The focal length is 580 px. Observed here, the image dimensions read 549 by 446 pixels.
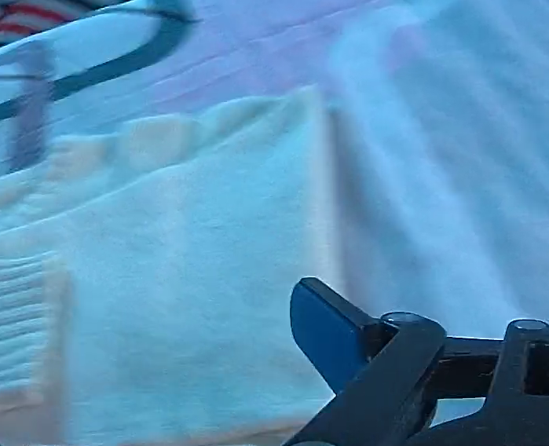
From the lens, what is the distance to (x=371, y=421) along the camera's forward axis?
0.070 meters

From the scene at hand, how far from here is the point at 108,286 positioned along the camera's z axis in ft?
0.772

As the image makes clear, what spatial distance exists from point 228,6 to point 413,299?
0.811ft

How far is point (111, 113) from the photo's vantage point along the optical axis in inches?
12.70

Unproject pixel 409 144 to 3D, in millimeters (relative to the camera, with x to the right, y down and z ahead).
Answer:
(60, -33, 251)

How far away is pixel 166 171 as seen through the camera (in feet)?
0.888

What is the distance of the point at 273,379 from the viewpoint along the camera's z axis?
194 millimetres

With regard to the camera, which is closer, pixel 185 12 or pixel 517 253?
pixel 517 253

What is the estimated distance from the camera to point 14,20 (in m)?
0.783

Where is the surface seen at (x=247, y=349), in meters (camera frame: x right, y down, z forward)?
(-0.008, 0.044, 0.204)

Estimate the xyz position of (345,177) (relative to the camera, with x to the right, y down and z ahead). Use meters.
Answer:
(0.030, -0.019, 0.248)

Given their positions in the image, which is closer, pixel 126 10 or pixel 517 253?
pixel 517 253

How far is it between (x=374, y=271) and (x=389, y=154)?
60 millimetres

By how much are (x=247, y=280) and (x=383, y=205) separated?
0.201 feet

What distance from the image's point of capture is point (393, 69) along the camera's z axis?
11.22 inches

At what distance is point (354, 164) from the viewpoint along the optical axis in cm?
25.1

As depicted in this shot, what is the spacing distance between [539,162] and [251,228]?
0.409ft

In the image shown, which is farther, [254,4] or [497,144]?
[254,4]

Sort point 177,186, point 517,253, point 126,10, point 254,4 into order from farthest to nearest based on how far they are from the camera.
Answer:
point 126,10 > point 254,4 > point 177,186 > point 517,253

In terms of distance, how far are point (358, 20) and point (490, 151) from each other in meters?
0.126

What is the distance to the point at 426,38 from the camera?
295 millimetres

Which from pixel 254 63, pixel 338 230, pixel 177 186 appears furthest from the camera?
pixel 254 63

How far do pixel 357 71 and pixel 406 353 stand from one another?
22.6cm
